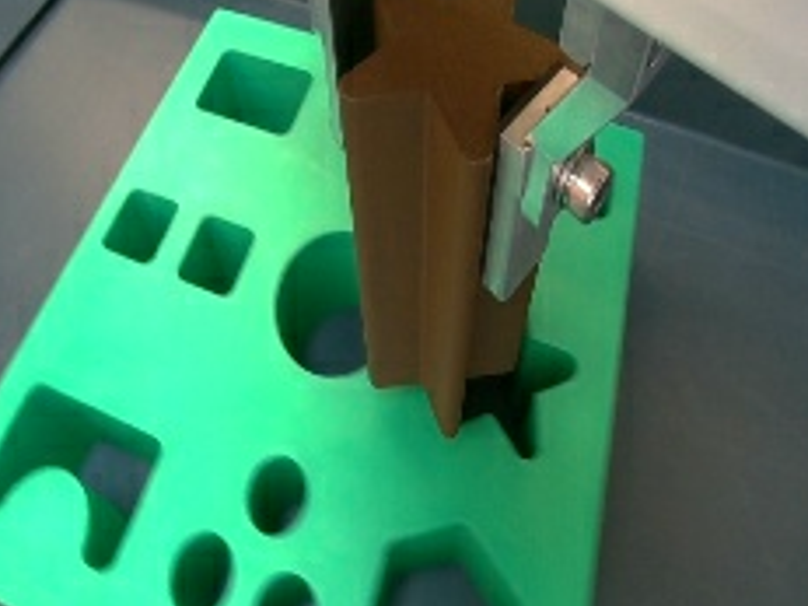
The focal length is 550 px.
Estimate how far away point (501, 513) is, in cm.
18.8
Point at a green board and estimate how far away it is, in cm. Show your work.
Pixel: (176, 474)
Edge pixels: (17, 354), (611, 427)
Apparent span = sqrt((611 - 17)^2 + (427 - 354)^2) = 598 px
Actual span: about 23.1 cm
Depth = focal length * actual span / apparent span = 550 * 23.1 / 598 = 21.2 cm
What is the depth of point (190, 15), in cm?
36.9
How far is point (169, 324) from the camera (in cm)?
22.0
